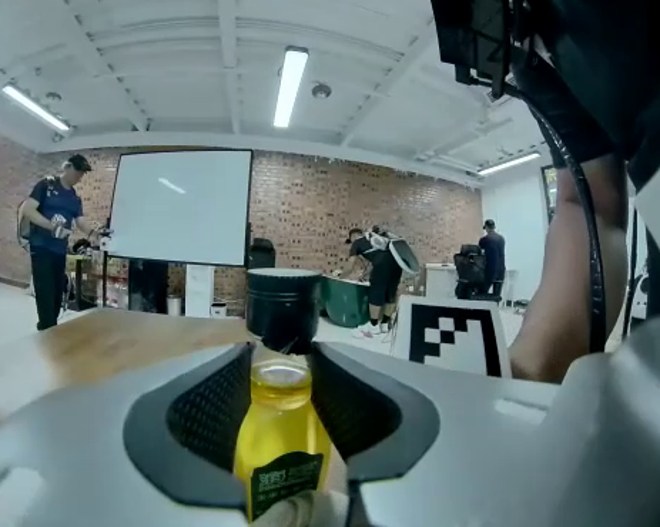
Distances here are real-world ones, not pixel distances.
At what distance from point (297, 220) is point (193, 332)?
2.89m

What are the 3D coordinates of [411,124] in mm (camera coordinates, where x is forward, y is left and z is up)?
(3004, -1371, 2134)

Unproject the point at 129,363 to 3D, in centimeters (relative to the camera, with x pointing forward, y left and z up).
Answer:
(25.9, 33.5, -19.0)

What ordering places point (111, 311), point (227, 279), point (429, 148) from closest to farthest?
point (111, 311), point (227, 279), point (429, 148)

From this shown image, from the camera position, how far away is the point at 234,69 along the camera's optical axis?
1.50 meters

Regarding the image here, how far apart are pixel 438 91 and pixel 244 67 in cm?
240.4

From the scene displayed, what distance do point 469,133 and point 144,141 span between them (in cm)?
526.3

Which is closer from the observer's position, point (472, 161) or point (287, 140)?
point (287, 140)

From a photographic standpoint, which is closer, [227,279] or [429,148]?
[227,279]

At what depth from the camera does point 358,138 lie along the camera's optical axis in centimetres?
344.3

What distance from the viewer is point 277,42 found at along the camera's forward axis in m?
1.41

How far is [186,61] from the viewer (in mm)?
1378

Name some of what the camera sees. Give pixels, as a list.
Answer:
- black cap (282, 298)

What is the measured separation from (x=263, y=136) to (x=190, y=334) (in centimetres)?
347.1

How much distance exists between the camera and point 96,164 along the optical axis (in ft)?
6.32

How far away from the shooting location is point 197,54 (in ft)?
4.39

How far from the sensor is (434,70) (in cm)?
186.1

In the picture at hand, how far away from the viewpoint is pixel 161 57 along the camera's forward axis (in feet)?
3.96
